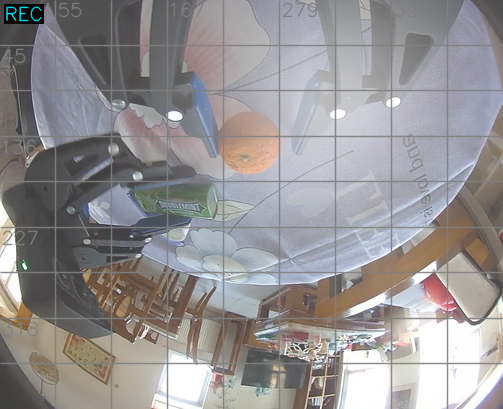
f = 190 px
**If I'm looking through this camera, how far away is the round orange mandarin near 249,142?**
Maybe 10.5 centimeters.

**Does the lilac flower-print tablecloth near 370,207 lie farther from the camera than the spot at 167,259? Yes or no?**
no

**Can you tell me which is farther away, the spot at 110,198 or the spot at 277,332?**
It would be the spot at 277,332.

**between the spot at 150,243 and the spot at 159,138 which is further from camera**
That would be the spot at 150,243.

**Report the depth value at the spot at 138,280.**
Estimated at 140.8 centimeters.

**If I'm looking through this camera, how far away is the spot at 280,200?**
15.9 centimeters, roughly.

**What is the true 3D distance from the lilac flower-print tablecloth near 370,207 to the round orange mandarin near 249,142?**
I get 11.2 centimeters.

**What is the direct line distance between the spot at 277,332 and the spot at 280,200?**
My estimate is 182.2 centimeters.

